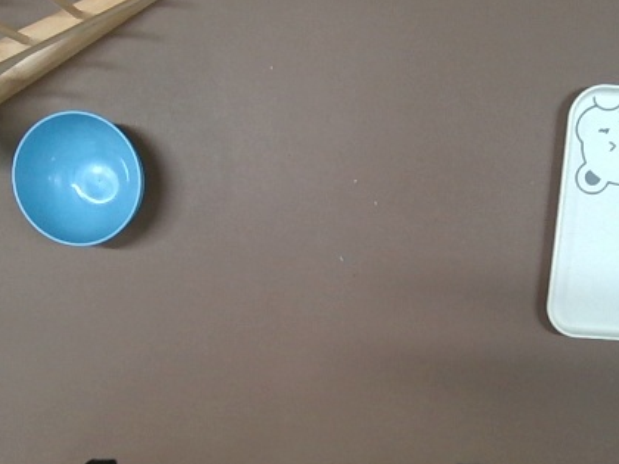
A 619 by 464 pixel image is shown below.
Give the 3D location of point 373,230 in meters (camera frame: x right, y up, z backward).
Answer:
(0.070, 0.001, -0.624)

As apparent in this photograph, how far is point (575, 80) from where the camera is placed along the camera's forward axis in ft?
1.975

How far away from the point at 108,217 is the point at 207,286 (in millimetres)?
131

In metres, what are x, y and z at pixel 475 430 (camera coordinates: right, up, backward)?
(0.187, -0.225, -0.624)

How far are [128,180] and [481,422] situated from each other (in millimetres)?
473

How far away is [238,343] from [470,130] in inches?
13.58

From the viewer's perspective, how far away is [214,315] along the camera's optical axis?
641 mm

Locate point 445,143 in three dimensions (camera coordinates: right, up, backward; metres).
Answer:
(0.145, 0.093, -0.615)

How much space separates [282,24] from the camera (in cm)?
62.4

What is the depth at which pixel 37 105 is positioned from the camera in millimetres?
649

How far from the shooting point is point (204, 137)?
63.5cm

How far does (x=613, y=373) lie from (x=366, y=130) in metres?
0.383

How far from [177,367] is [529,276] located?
0.406 metres

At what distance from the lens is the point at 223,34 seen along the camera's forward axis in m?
0.630

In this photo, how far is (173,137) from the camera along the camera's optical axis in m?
0.637

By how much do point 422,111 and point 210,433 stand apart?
0.432 meters

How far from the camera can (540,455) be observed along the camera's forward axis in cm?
62.0

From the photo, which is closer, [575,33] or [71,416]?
[575,33]

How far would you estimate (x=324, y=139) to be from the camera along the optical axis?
0.625 meters

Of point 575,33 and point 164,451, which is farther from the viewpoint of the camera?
point 164,451
